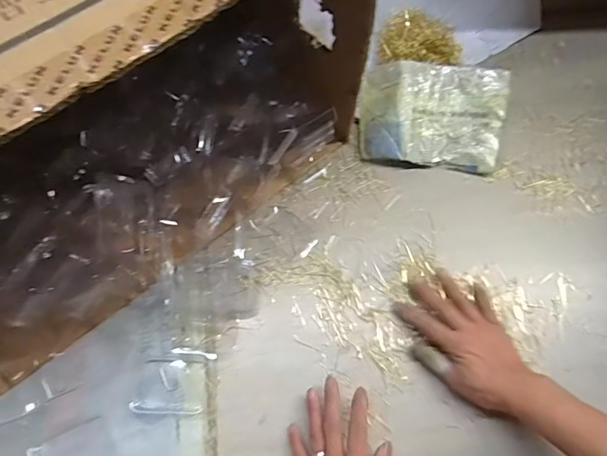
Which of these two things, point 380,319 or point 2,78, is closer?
point 2,78

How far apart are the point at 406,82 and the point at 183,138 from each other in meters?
0.313

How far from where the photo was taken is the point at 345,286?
0.545m

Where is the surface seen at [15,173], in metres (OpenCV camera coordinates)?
(-0.361, -0.068, 0.552)

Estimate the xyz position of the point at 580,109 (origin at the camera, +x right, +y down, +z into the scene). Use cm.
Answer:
(41.9, -17.9, 66.5)

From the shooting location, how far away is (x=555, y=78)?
2.310 feet

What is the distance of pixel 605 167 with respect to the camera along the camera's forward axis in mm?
624

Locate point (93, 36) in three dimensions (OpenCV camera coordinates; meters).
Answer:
(-0.132, -0.120, 0.277)

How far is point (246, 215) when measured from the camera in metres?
0.570

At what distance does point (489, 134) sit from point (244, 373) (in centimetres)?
45.1

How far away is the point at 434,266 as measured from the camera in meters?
0.552

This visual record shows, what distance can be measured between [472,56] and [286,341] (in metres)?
0.541

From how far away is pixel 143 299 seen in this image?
0.530 metres

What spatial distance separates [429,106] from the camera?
609mm

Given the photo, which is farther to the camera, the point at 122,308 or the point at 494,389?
the point at 122,308

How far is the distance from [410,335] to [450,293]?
0.073 m

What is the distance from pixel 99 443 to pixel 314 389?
0.233 meters

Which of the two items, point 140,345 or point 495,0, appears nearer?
point 140,345

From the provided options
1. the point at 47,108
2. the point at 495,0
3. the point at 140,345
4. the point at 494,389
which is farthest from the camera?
the point at 495,0

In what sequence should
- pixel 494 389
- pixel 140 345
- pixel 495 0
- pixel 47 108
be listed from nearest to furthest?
pixel 47 108 → pixel 494 389 → pixel 140 345 → pixel 495 0

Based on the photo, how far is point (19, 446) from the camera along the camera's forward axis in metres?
0.461

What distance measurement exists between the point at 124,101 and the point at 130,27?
314 millimetres

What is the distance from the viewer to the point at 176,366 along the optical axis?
50.5 centimetres
